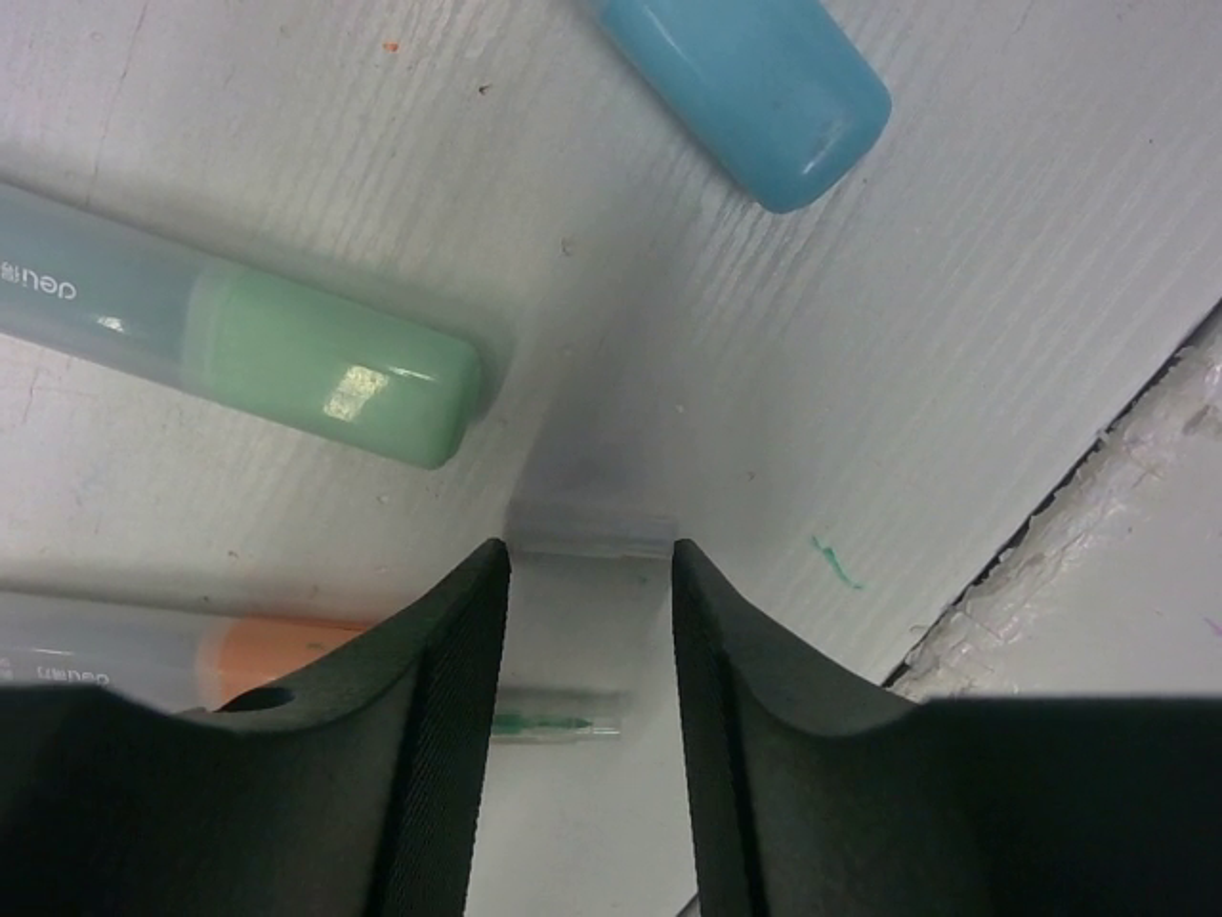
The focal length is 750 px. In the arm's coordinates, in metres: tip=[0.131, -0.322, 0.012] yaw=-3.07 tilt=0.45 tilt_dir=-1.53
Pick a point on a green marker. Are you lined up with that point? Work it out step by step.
Green marker: pixel (128, 300)
Spot straight below the gripper: (582, 567)
Error right in the image ≈ -0.069 m
Error up in the image ≈ 0.058 m
Image right, in the arm's axes = (cos(yaw), sin(yaw)) = (cos(-3.07), sin(-3.07)) = (-0.997, -0.072)
Image up, in the arm's axes = (-sin(yaw), cos(yaw)) = (0.072, -0.997)
Move = error right · image right + error up · image up = -0.069 · (-0.997, -0.072) + 0.058 · (0.072, -0.997) = (0.073, -0.053) m
Target = tip + move = (0.131, -0.322) + (0.073, -0.053) = (0.204, -0.375) m
Distance to move = √(0.073² + (-0.053)²) = 0.090 m
Lined up (within 0.02 m)? 0.090 ≥ 0.02, so no
